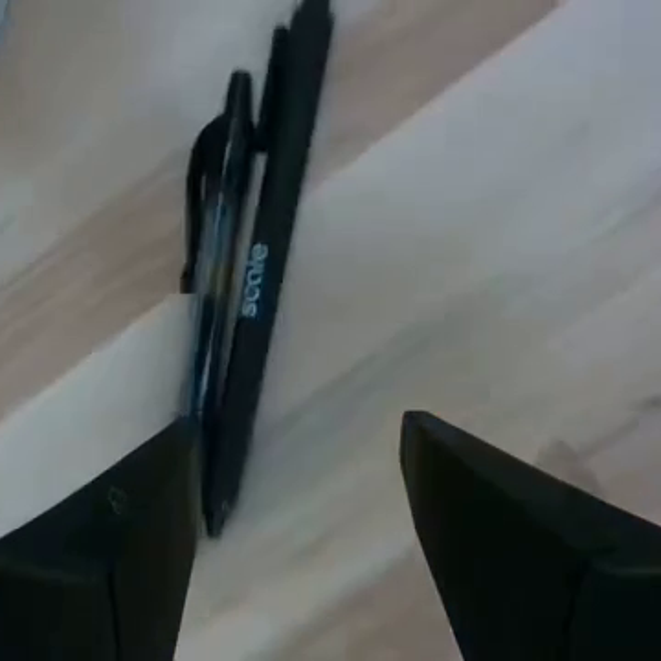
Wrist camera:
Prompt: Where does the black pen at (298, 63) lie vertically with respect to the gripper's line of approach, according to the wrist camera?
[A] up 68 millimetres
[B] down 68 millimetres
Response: A

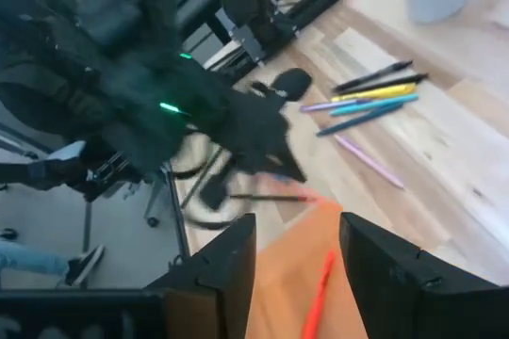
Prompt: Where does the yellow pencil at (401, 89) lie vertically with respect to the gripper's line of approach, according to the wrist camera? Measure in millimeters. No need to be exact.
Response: Up 7 millimetres

